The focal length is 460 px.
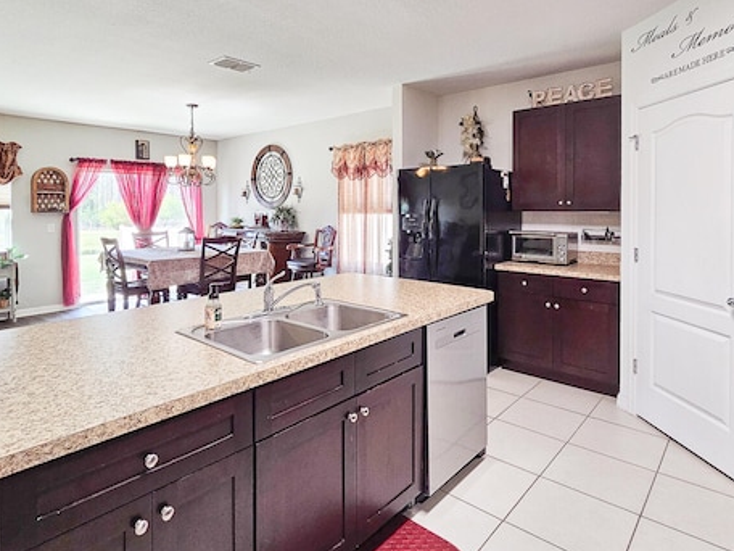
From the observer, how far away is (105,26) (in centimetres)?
299

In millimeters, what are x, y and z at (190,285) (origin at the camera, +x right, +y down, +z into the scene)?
(-2086, 117, 5364)

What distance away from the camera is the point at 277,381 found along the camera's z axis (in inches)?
56.4

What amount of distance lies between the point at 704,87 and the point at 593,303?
157 cm

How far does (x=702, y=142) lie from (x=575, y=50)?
145cm

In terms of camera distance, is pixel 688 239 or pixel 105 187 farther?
pixel 105 187

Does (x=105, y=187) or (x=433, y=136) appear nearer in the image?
(x=433, y=136)

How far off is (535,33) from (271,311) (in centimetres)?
273

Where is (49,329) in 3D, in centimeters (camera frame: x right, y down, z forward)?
(-126, 21, 179)

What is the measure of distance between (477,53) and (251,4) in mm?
1811

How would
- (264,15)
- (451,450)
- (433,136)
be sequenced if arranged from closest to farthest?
(451,450), (264,15), (433,136)

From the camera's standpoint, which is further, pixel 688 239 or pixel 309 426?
pixel 688 239

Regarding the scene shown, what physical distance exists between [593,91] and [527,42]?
0.82 metres

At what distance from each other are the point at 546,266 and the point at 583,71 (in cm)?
175

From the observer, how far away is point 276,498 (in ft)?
4.77

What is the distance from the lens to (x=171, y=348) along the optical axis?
1.54 meters

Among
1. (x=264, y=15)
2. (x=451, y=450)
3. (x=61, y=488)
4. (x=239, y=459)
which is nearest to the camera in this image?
(x=61, y=488)

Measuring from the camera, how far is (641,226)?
3.06 meters

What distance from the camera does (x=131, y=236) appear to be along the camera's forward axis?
676 centimetres

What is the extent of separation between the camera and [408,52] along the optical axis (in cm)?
358

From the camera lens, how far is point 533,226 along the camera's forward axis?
4387mm

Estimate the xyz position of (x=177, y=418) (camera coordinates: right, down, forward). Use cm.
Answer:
(-49, 36, 118)

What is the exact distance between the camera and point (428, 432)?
217cm
